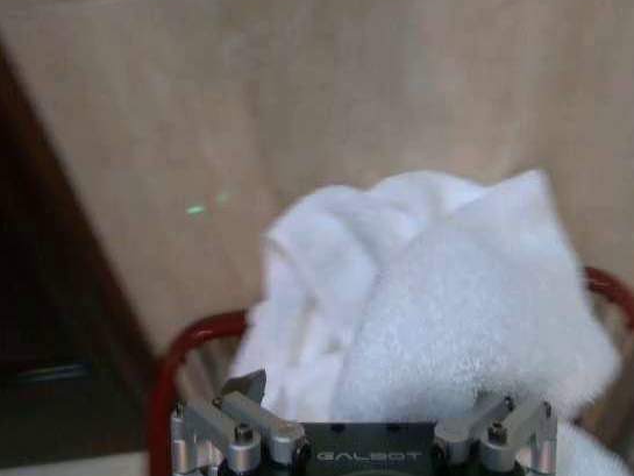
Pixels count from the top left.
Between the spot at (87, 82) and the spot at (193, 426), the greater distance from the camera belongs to the spot at (87, 82).
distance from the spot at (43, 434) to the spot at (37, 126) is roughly 601 millimetres
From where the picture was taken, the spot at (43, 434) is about 691 millimetres away.
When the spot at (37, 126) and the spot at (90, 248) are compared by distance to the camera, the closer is the spot at (37, 126).
